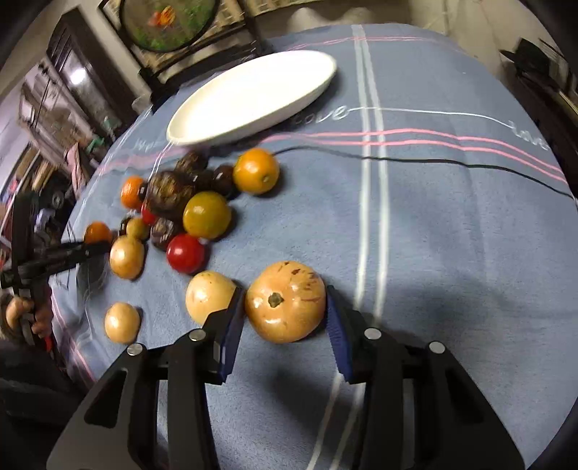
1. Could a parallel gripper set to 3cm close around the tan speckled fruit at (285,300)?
no
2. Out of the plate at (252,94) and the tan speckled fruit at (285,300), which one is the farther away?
the plate
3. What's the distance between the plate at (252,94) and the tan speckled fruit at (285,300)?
31.5cm
